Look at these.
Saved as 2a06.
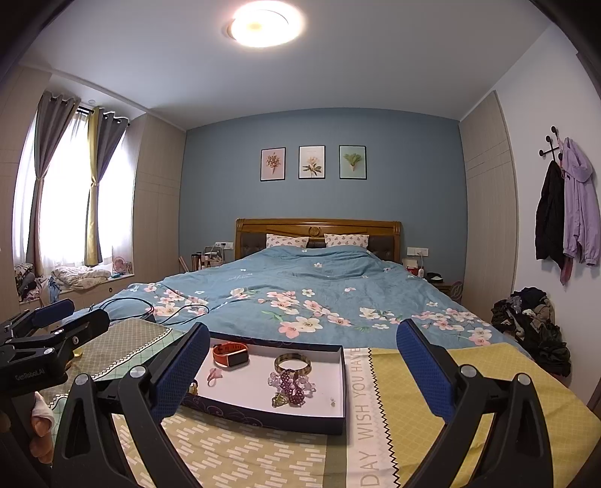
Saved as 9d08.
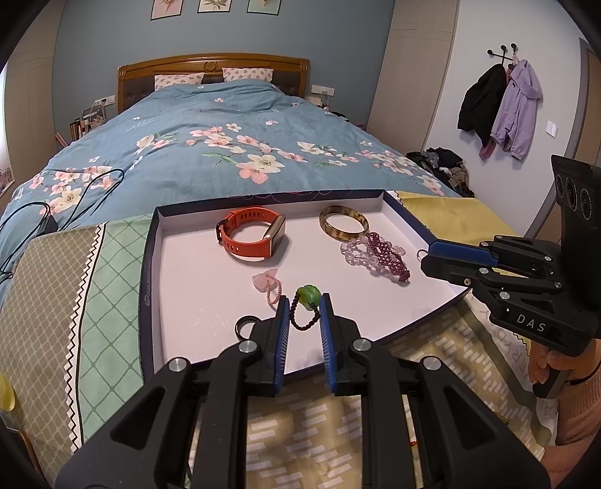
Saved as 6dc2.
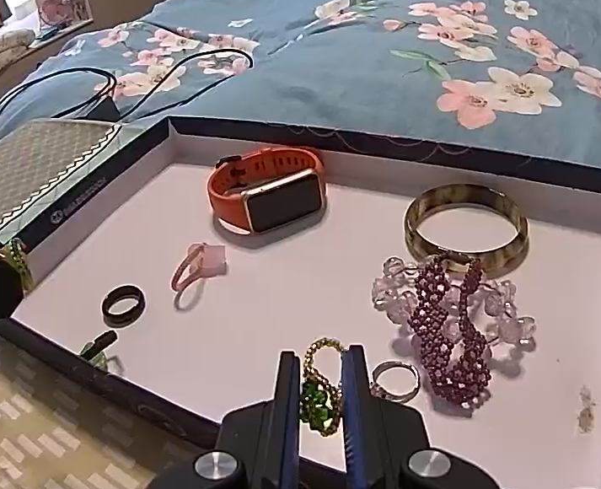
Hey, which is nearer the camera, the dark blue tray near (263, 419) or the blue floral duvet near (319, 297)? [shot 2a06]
The closer one is the dark blue tray.
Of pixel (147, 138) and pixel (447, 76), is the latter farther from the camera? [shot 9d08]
Yep.
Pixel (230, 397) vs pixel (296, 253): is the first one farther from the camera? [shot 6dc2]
Nope.
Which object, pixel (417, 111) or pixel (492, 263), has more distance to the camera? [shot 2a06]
Pixel (417, 111) sits farther back.
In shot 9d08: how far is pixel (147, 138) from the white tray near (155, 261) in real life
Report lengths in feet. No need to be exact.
Looks like 2 feet.
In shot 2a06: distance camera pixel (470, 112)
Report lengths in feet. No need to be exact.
Looks like 5 feet.
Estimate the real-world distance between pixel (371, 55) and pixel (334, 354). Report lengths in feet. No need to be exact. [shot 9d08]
Roughly 9 feet in a straight line.
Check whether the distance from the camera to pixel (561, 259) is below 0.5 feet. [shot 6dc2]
Nope.
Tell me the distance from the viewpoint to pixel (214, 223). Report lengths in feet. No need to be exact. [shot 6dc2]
I'd estimate 1 foot.
